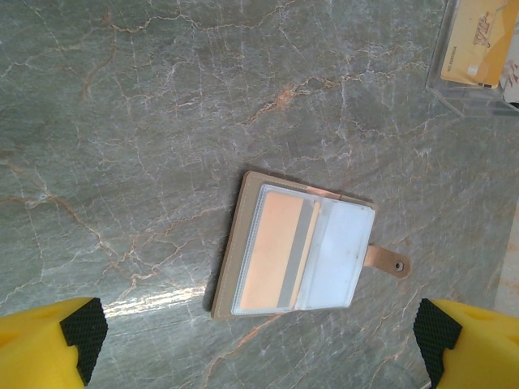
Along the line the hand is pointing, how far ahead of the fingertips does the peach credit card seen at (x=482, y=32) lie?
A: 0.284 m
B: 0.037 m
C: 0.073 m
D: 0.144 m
A
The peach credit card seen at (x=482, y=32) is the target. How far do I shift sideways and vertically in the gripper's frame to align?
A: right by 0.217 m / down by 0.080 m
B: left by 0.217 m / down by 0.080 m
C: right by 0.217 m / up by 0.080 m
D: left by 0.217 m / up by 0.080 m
C
